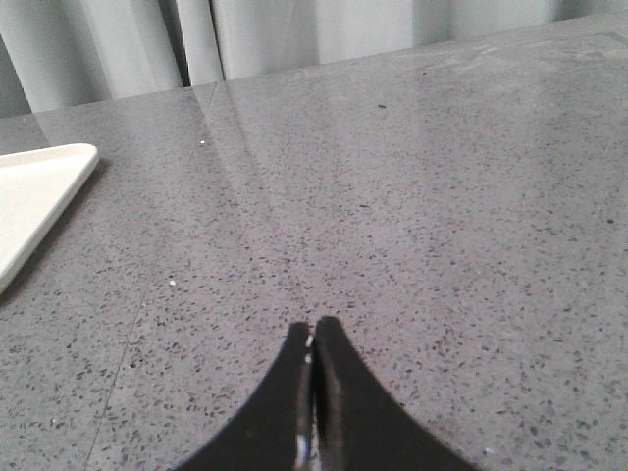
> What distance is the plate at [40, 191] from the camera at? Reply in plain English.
The camera's distance to the plate at [40, 191] comes out to 37.6 centimeters.
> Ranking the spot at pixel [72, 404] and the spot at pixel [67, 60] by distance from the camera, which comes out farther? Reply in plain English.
Of the spot at pixel [72, 404] and the spot at pixel [67, 60], the one farther from the camera is the spot at pixel [67, 60].
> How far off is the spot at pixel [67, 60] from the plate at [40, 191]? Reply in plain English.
The estimated distance from the spot at pixel [67, 60] to the plate at [40, 191] is 29.5 centimeters.
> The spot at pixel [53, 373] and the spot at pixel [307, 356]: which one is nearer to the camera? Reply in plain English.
Weighing the spot at pixel [53, 373] against the spot at pixel [307, 356] for camera distance, the nearer is the spot at pixel [307, 356].
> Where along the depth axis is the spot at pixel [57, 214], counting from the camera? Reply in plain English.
The spot at pixel [57, 214] sits 32.6 centimeters from the camera.
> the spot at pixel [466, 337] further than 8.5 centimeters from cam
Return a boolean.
True
